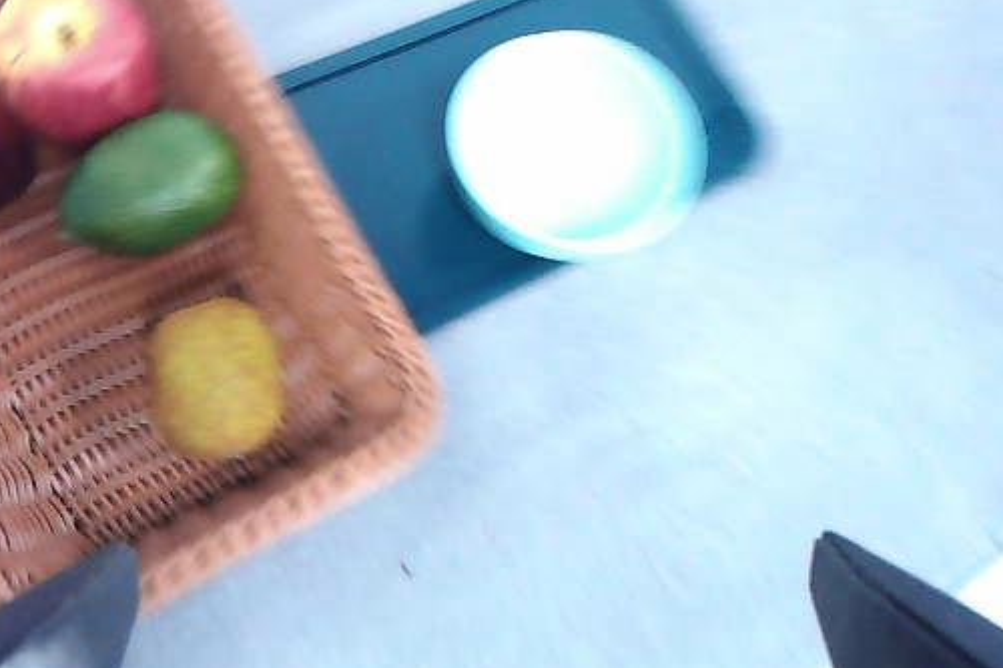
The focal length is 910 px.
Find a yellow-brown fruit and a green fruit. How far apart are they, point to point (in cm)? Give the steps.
Yellow-brown fruit: pixel (217, 380), depth ≈ 38.5 cm
Green fruit: pixel (151, 179), depth ≈ 40.2 cm
Offset across the image ≈ 9.4 cm
Depth offset = 40.2 - 38.5 = 1.7 cm
Total distance = sqrt(offset across the image^2 + depth offset^2) = sqrt(9.4^2 + 1.7^2) = 9.6 cm
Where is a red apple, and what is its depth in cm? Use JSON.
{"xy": [73, 51], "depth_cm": 39.4}
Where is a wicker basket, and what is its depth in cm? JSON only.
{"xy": [3, 446], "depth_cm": 39.1}
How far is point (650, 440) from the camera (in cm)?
47.4
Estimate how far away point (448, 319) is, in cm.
47.2
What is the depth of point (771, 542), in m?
0.47
